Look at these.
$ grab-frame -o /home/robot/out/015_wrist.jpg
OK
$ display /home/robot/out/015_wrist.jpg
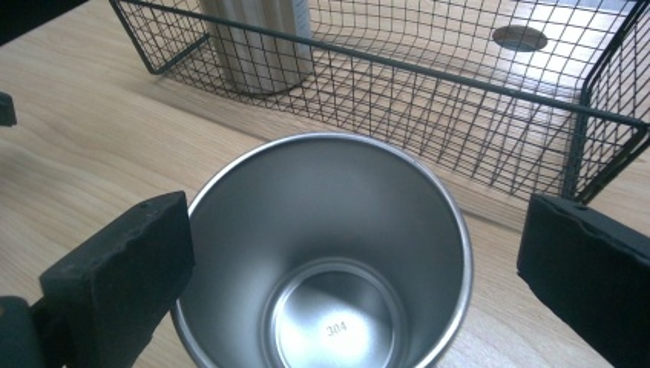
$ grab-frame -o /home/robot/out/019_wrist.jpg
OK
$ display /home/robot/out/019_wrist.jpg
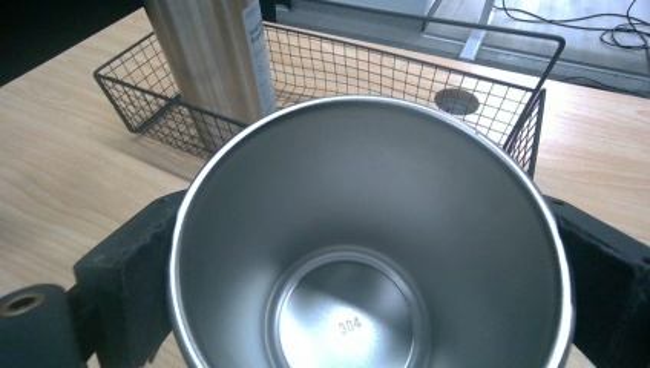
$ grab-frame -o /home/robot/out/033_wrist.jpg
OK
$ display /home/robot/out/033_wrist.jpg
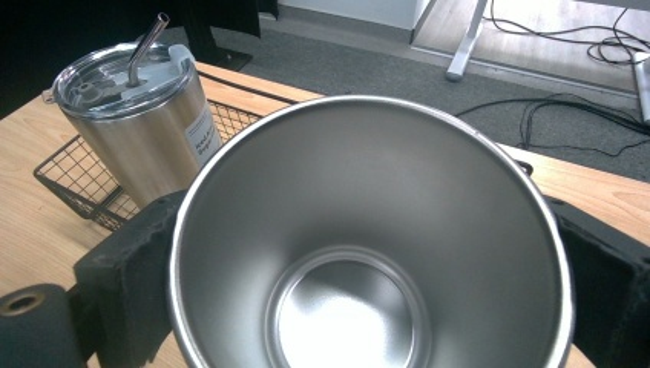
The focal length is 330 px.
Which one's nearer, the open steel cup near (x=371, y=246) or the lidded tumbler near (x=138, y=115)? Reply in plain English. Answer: It's the open steel cup.
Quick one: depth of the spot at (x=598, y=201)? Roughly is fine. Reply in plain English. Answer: Roughly 0.34 m from the viewpoint.
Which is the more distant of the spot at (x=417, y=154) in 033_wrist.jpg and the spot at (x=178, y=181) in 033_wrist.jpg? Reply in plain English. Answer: It's the spot at (x=178, y=181) in 033_wrist.jpg.
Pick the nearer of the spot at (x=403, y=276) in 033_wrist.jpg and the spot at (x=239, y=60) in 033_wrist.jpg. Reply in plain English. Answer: The spot at (x=403, y=276) in 033_wrist.jpg, I think.
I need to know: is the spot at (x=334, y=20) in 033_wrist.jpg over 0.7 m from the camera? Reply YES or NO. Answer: YES
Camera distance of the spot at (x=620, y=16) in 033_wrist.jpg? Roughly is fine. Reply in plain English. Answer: Maybe 1.74 m.
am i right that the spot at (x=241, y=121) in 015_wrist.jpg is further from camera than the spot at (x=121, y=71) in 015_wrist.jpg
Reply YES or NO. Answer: NO
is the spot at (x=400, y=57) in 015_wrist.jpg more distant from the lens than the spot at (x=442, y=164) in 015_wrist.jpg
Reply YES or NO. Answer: YES
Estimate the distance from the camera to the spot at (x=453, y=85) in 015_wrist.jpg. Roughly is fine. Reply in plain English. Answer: The depth is 0.29 m.
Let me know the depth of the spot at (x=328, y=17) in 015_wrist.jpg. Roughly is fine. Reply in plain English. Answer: Maybe 0.38 m.
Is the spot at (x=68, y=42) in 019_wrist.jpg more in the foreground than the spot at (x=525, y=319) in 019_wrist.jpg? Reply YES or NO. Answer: NO
